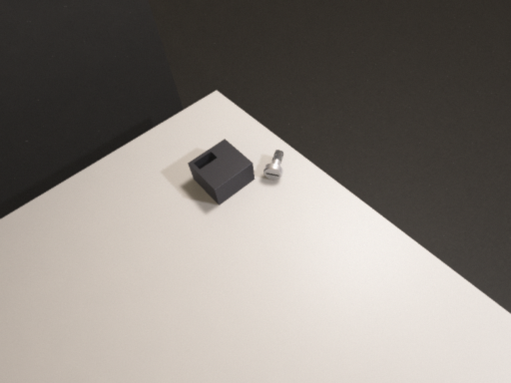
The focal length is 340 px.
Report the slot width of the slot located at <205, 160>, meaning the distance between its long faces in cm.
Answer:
2.2
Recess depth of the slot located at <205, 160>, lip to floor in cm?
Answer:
2.7
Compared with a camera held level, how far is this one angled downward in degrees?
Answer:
55
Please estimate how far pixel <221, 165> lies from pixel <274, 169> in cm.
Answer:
10.3
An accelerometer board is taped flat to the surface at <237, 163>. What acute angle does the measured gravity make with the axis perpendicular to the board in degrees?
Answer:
0
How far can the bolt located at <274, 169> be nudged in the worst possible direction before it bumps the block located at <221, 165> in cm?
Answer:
1.9
